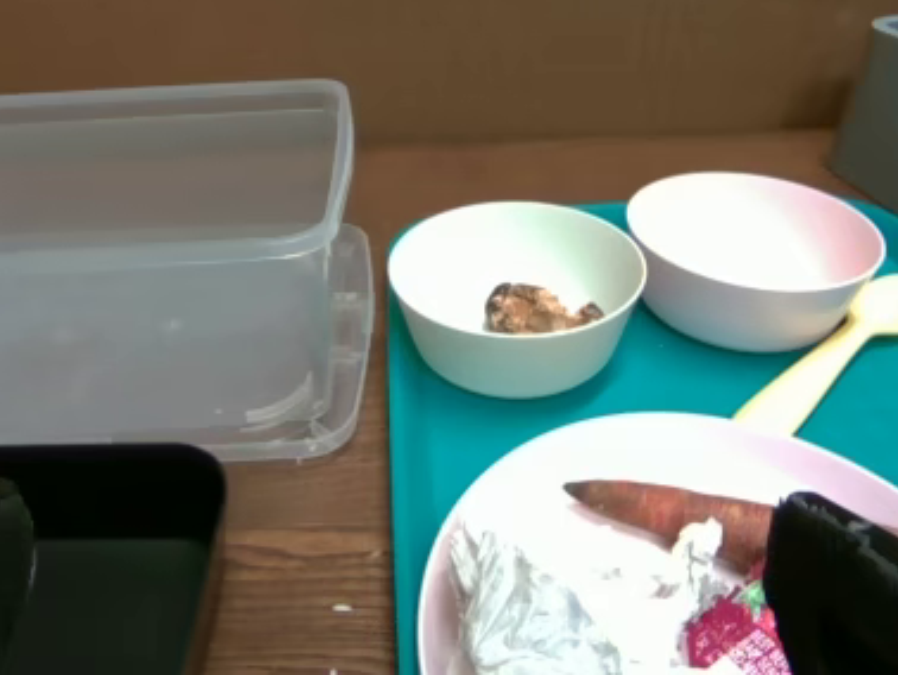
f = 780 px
Input: Which direction, left or right, aligns the end effector with the white bowl at (485, 245)?
1) right 2) left
Output: 1
Input: Compute the distance along the gripper's forward axis from the finger tips to the white bowl at (485, 245).
1) 0.29 m 2) 0.15 m
Output: 1
